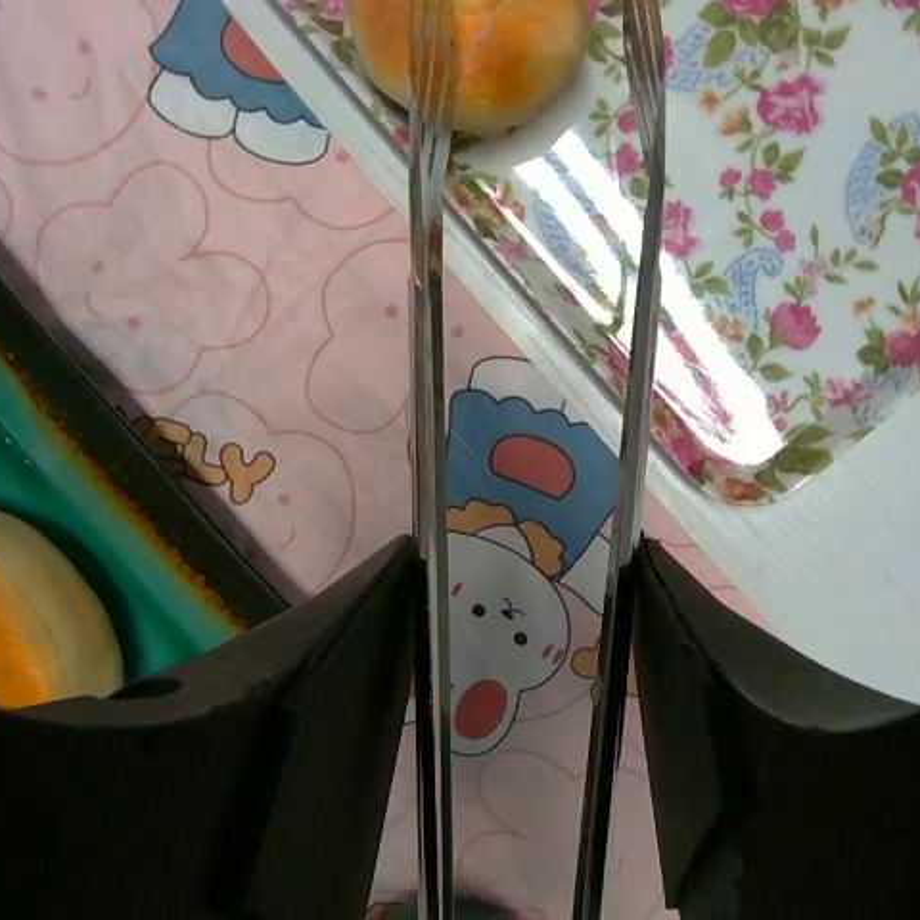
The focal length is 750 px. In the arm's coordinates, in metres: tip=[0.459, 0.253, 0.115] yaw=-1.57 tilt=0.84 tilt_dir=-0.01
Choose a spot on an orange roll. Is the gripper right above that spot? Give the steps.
Orange roll: pixel (472, 58)
Going straight down, the gripper lands at: (535, 507)
Gap right in the image ≈ -0.018 m
Gap up in the image ≈ 0.123 m
Image right, in the arm's axes = (cos(yaw), sin(yaw)) = (cos(-1.57), sin(-1.57)) = (0.001, -1.000)
Image up, in the arm's axes = (-sin(yaw), cos(yaw)) = (1.000, 0.001)
Move = gap right · image right + gap up · image up = -0.018 · (0.001, -1.000) + 0.123 · (1.000, 0.001) = (0.123, 0.018) m
Goal = tip + move = (0.459, 0.253) + (0.123, 0.018) = (0.582, 0.271) m
Distance to move = √(0.123² + 0.018²) = 0.124 m
Lined up (within 0.02 m)? 0.124 ≥ 0.02, so no
